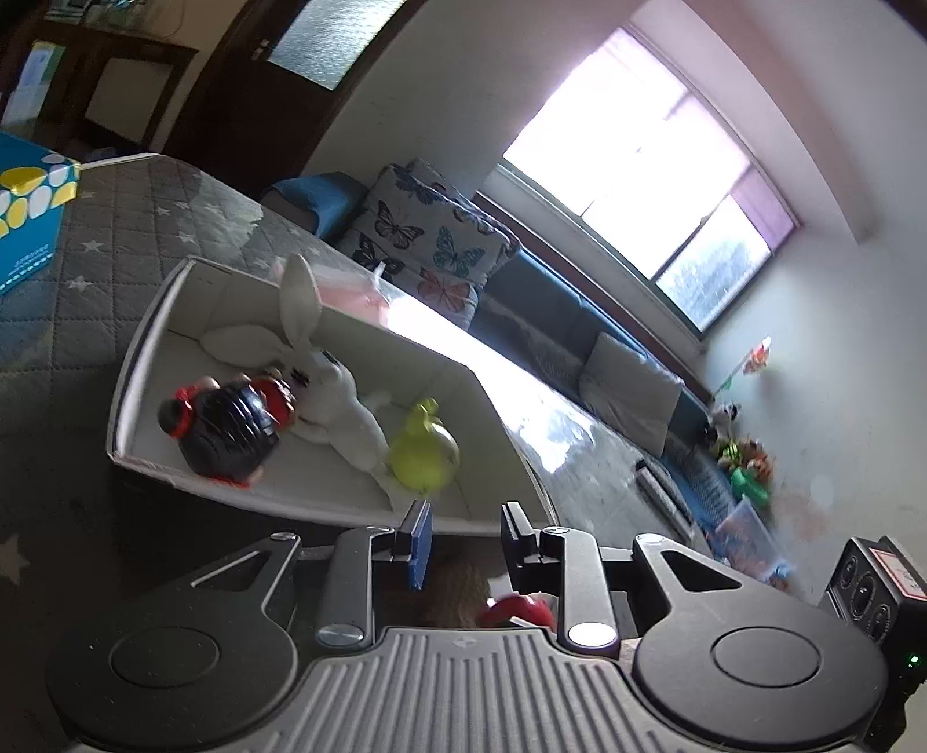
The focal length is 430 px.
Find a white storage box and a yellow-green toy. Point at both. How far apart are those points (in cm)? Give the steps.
White storage box: at (145, 342), depth ≈ 16.6 cm
Yellow-green toy: at (423, 449), depth ≈ 28.4 cm
Offset across the image ≈ 14.3 cm
Depth offset = 28.4 − 16.6 = 11.8 cm
Total distance = √(offset across the image² + depth offset²) = √(14.3² + 11.8²) = 18.5 cm
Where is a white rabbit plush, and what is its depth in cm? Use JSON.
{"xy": [325, 377], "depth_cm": 27.9}
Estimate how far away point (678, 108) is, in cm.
203.6
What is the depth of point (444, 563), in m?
0.248
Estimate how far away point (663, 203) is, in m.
2.442
